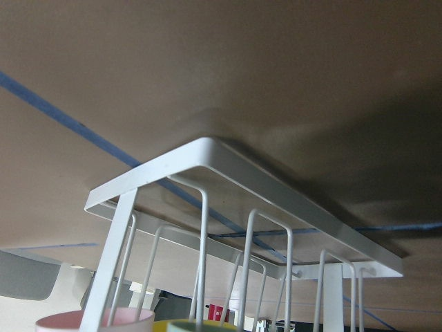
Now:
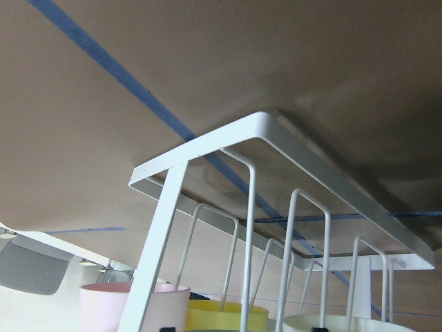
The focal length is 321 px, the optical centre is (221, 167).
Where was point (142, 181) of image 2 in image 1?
[97, 206]
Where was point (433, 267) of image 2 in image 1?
[401, 274]
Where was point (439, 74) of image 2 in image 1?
[373, 105]
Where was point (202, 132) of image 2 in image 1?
[147, 159]
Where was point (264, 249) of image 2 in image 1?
[234, 261]
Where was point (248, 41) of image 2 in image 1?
[170, 77]
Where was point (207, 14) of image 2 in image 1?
[120, 52]
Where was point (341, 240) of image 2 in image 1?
[311, 250]
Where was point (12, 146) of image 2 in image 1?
out of view
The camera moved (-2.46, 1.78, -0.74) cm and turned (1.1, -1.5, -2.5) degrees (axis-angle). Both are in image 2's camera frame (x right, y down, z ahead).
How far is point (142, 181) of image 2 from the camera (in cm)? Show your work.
In image 1: (97, 206)
Lens distortion: small
Without the rotation = (97, 206) rotated by (-1.1, 1.5, 2.5) degrees = (105, 207)
Shift in x = 105 - 142 = -37 px
Pixels from centre = 105 - 221 = -116 px
Depth = (focal length × move right - pixels from centre × move ahead) / shift = (321 × (-2.46) - (-116) × (-0.74)) / (-37) = (-789.66 - 85.84) / (-37) = -875.5 / (-37) = 23.7 cm
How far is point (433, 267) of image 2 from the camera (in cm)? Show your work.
In image 1: (401, 274)
Lens distortion: small
Without the rotation = (401, 274) rotated by (-1.1, 1.5, 2.5) degrees = (408, 291)
Shift in x = 408 - 433 = -25 px
Pixels from centre = 408 - 221 = 187 px
Depth = (focal length × move right - pixels from centre × move ahead) / shift = (321 × (-2.46) - 187 × (-0.74)) / (-25) = (-789.66 - (-138.38)) / (-25) = -651.28 / (-25) = 26.1 cm
